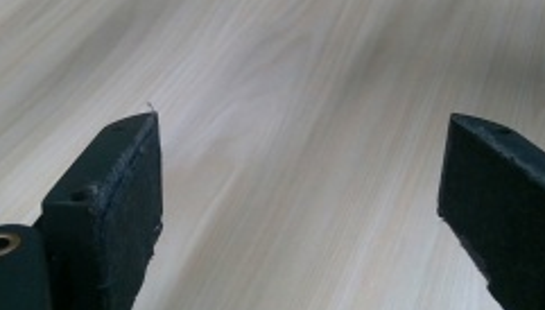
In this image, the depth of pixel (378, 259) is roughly 0.280 meters.
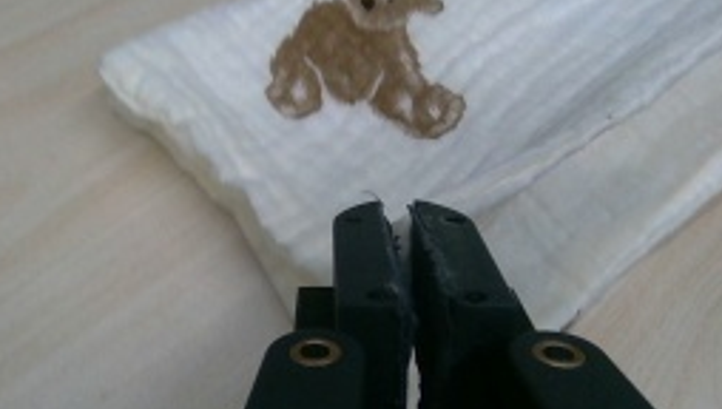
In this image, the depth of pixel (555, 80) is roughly 0.198 meters.
